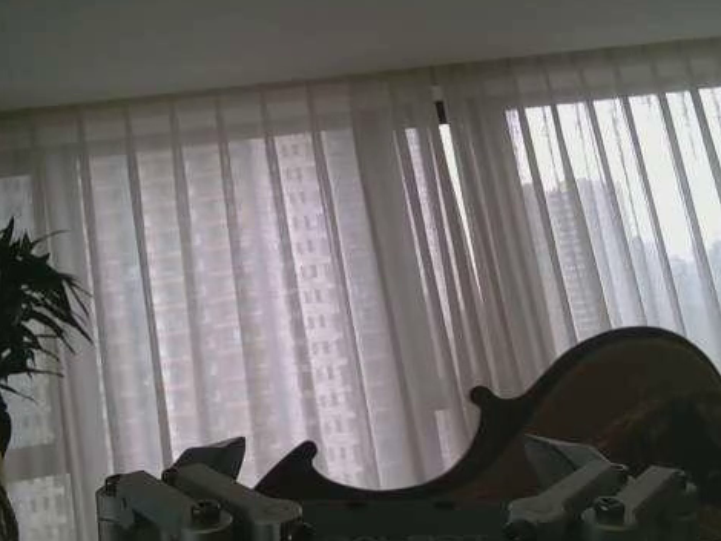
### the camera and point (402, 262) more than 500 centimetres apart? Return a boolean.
false

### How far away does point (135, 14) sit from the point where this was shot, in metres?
1.835 metres

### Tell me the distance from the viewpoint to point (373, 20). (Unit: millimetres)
2087 millimetres

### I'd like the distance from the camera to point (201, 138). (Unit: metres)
2.518 metres

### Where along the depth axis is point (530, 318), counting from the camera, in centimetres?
251.5 centimetres

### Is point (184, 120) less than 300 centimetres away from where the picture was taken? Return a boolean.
true

